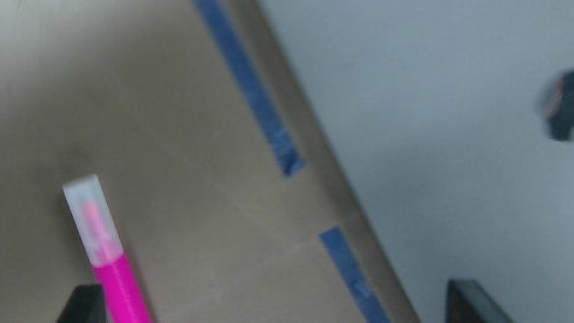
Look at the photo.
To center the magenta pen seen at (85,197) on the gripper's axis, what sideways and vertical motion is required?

Left by 76 millimeters, up by 3 millimeters.

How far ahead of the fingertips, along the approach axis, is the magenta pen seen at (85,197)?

85 millimeters.

